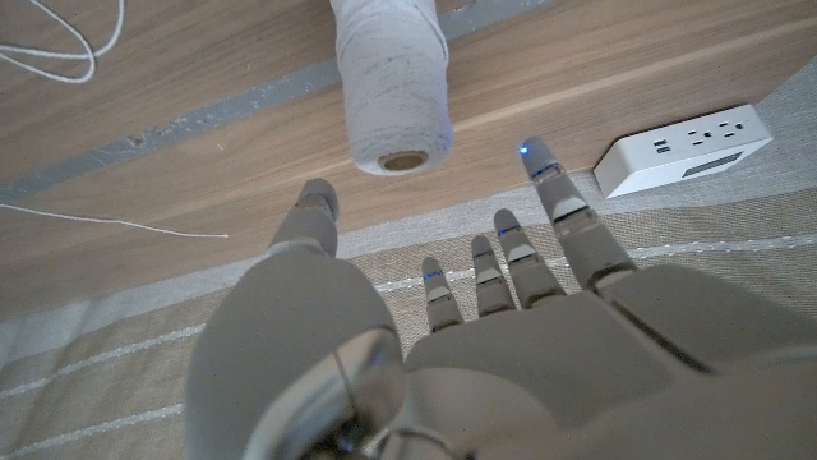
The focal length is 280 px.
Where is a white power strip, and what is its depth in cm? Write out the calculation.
Location: (683, 145)
Edges: (674, 123), (688, 178)
Size in the image = √((688 − 674)² + (178 − 123)²) = 57 px
True size ≈ 6.6 cm
Depth = focal length × true size / size in the image = 280 × 6.6 / 57 = 32.4 cm
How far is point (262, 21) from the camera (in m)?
0.166
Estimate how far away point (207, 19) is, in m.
0.161
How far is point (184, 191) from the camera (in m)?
0.295
